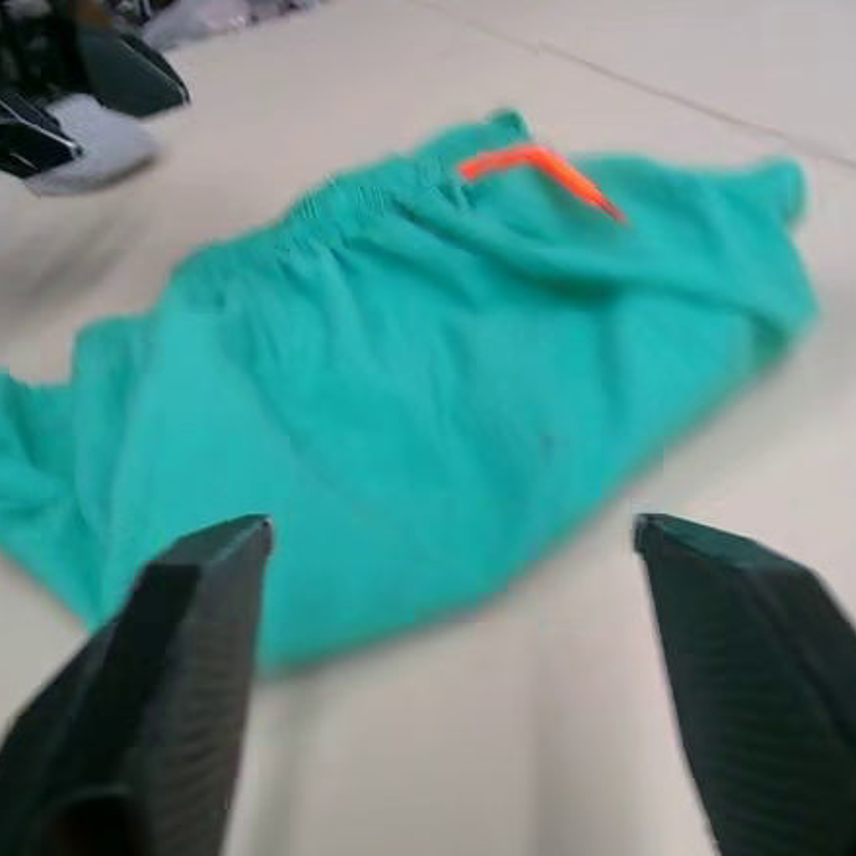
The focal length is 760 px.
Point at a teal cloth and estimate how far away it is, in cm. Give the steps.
Pixel: (421, 370)
Edges: (45, 581), (800, 182)
Size in the image = √((800 - 45)² + (581 - 182)²) = 854 px
Actual size ≈ 26.8 cm
Depth = focal length · actual size / size in the image = 760 · 26.8 / 854 = 23.9 cm
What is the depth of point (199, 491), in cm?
22.3
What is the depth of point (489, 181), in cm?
28.6
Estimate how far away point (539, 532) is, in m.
0.189
